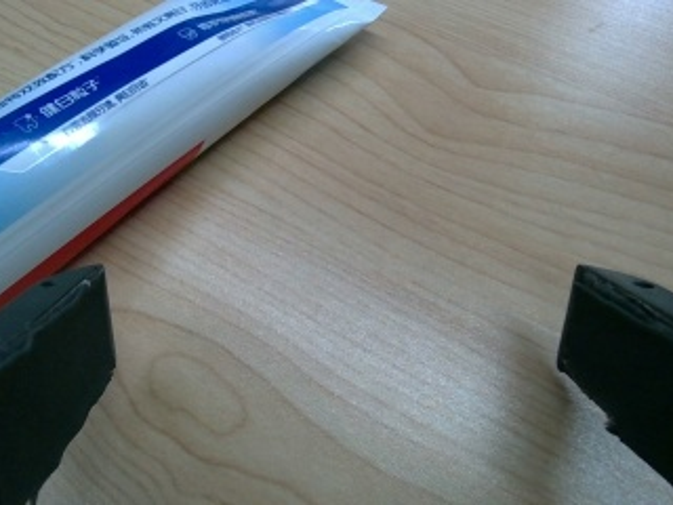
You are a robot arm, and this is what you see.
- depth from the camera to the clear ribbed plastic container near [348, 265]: no clear ribbed plastic container in view
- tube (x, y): [91, 116]
